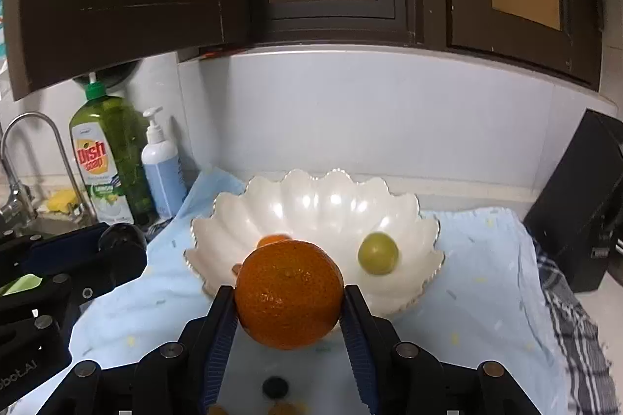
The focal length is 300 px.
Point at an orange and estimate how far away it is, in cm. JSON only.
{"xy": [289, 295], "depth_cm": 10.5}
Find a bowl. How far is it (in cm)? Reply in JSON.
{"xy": [422, 227], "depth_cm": 33.5}
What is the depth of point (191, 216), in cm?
47.7
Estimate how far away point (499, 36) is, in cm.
33.9
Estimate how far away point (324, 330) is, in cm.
10.7
